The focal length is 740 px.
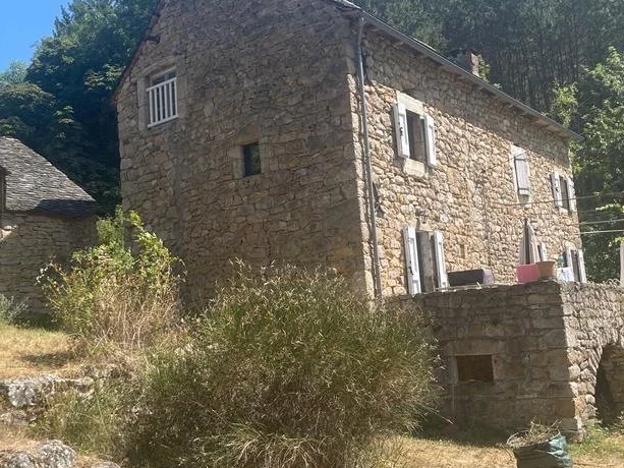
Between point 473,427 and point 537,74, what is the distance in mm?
24626

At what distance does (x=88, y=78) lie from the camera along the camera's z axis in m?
27.9

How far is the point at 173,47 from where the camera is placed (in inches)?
571

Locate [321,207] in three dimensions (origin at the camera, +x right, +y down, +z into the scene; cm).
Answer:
(14, -44, 1191)

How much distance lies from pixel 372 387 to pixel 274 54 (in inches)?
295

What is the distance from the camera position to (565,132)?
62.1 ft

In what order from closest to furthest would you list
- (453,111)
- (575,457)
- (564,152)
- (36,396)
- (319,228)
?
(36,396) → (575,457) → (319,228) → (453,111) → (564,152)

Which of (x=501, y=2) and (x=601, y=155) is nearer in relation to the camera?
(x=601, y=155)

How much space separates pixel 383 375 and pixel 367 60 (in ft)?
22.2

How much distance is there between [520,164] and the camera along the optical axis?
650 inches

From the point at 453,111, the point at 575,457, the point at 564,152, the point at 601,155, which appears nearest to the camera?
the point at 575,457

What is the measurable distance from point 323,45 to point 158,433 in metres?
7.34

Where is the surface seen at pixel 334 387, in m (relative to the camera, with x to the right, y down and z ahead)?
(0.20, 1.41, 6.85)

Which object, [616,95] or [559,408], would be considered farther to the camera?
[616,95]

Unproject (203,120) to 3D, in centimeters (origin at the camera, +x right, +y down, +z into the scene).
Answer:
(-206, -214, 1376)

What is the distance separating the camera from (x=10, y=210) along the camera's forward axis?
15.2 meters

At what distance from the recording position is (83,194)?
17888 mm

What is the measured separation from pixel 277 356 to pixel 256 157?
677 cm

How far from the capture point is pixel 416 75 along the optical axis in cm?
1359

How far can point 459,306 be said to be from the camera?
10.5m

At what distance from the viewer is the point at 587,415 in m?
10.3

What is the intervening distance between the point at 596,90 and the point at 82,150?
19934 millimetres

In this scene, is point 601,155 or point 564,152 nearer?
point 564,152
